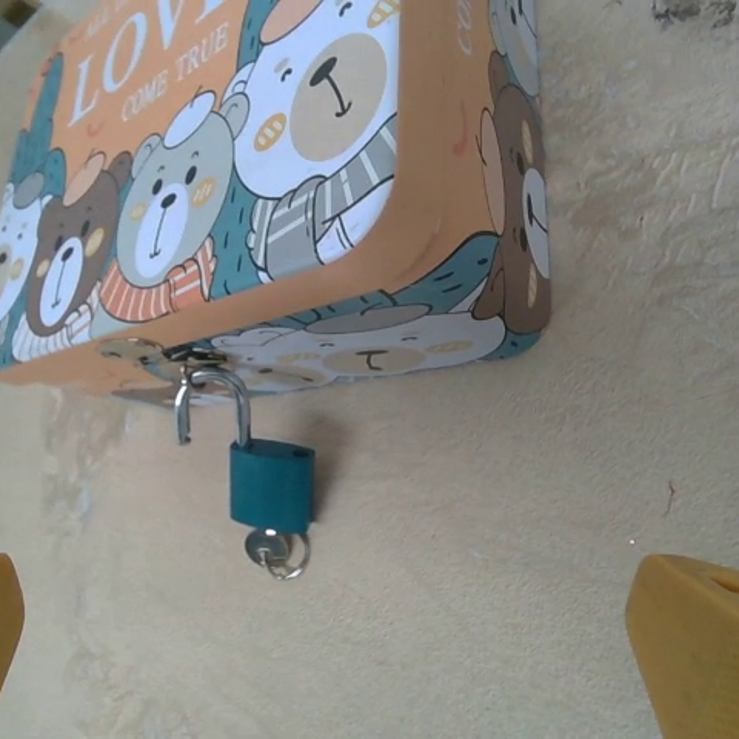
1. what side of the small blue-teal padlock @ (271,473) is the gripper on, horizontally speaking, in this image?
right
2. Which way in the image, up or down, should the robot move the small blue-teal padlock @ (271,473) to put it at the orange LOVE box @ (285,193)?
up
3. Does sliding the small blue-teal padlock @ (271,473) across to the orange LOVE box @ (285,193) bring it closer to the camera or take it farther from the camera?
closer
